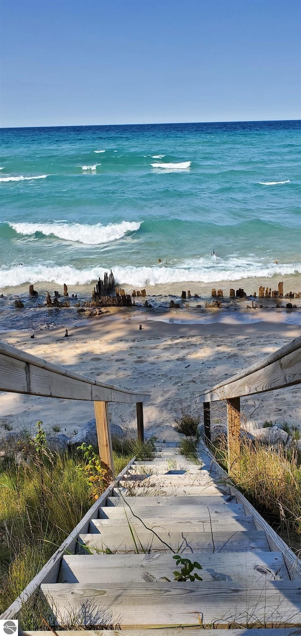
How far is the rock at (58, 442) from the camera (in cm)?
483.2
